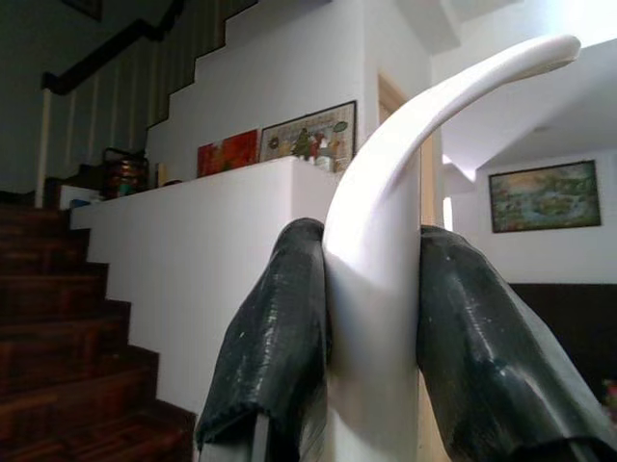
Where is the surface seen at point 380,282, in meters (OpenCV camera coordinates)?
(0.013, 0.011, 0.074)

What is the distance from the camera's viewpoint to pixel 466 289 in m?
0.064

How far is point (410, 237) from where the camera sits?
0.075 metres

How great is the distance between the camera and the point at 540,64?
76 mm

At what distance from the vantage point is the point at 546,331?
6.0cm

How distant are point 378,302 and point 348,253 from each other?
0.036 ft

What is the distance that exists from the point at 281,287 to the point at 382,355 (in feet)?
0.092

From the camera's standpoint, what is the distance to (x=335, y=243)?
3.00 inches

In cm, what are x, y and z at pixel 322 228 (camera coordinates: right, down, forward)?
(0.3, 0.1, 8.9)

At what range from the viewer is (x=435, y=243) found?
77mm

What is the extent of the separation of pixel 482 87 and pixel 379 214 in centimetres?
3.1

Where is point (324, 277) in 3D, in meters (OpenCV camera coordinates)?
(0.003, 0.010, 0.078)

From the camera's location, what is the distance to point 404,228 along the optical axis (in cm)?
7.5

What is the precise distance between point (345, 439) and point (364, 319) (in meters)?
0.028

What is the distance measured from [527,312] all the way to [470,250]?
17mm

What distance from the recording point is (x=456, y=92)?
75 mm

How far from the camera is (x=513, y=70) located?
0.242 feet
